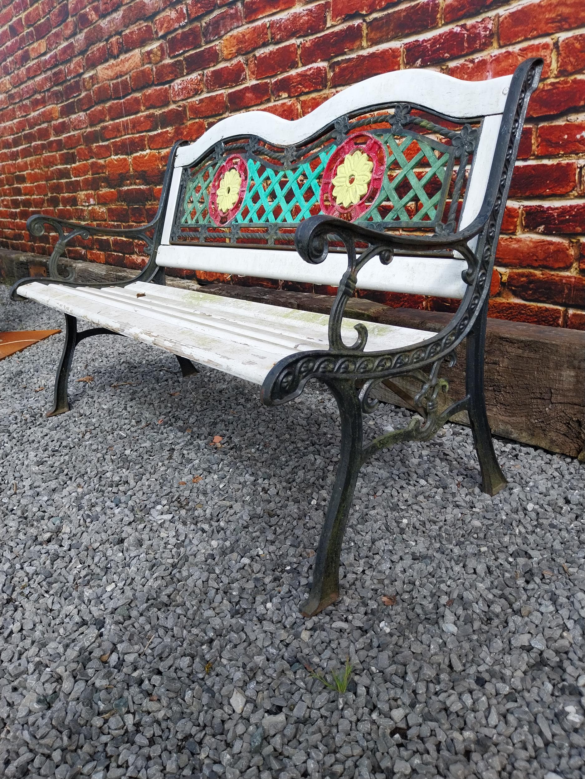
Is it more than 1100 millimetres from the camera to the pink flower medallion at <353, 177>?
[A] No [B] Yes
B
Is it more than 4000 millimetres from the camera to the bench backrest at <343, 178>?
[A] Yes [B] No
B
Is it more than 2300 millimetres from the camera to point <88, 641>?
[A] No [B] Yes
A
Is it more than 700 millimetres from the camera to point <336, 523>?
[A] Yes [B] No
A
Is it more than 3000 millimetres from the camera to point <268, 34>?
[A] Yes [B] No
B
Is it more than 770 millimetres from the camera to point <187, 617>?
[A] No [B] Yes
B
